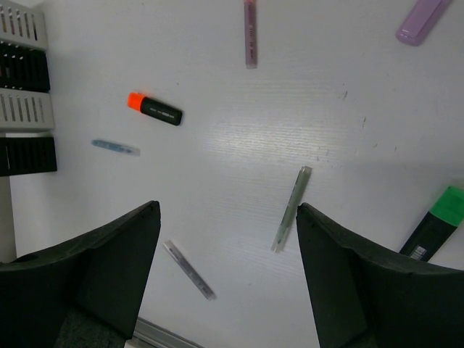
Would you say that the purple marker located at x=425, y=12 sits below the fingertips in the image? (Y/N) N
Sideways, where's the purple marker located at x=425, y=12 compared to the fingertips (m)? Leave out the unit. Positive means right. 0.186
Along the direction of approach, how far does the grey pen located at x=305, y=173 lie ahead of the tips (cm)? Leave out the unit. 14.1
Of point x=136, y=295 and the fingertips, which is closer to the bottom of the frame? point x=136, y=295
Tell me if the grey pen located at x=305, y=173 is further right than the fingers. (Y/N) Y
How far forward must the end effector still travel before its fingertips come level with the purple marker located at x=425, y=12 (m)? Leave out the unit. 0.214
